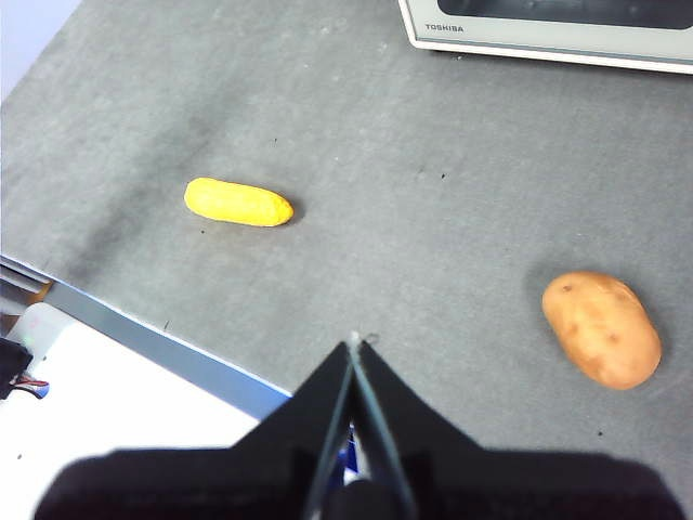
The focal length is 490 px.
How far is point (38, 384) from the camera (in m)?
0.532
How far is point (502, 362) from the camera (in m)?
0.403
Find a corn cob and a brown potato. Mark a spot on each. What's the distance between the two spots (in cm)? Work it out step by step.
Corn cob: at (238, 203), depth ≈ 51.2 cm
Brown potato: at (601, 328), depth ≈ 33.7 cm
Difference across the image ≈ 31.0 cm
Depth difference = 51.2 − 33.7 = 17.5 cm
Distance = √(difference across the image² + depth difference²) = √(31.0² + 17.5²) = 35.6 cm
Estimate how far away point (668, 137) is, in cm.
43.7
